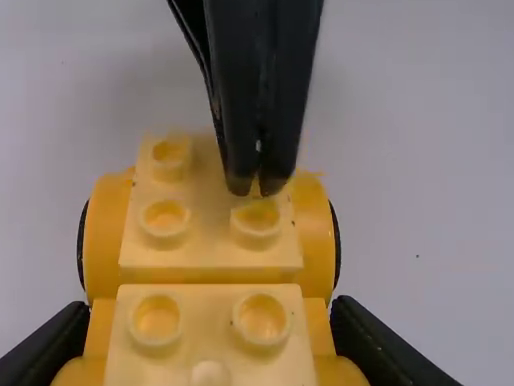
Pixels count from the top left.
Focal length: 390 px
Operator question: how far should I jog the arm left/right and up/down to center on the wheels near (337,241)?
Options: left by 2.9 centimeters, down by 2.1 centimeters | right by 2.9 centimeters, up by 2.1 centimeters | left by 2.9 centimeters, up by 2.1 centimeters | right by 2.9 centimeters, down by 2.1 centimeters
right by 2.9 centimeters, up by 2.1 centimeters
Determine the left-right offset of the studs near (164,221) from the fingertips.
Left by 0.9 centimeters
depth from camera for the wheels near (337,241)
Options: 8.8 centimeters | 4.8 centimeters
8.8 centimeters
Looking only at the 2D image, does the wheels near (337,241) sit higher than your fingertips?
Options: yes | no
yes
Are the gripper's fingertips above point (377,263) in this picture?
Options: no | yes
no
